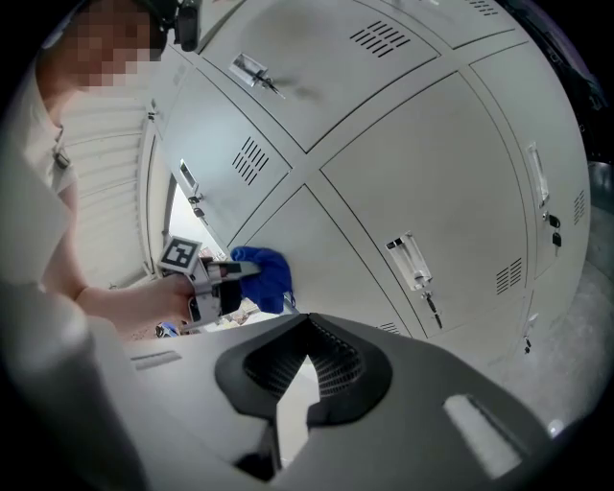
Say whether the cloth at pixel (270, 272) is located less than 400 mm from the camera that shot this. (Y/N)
Y

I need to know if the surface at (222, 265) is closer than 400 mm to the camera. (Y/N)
Y

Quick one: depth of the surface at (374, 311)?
254 mm

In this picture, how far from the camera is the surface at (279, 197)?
227 mm

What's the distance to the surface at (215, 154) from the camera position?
235 mm

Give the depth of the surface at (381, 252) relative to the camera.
205 mm

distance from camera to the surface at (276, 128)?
181 mm

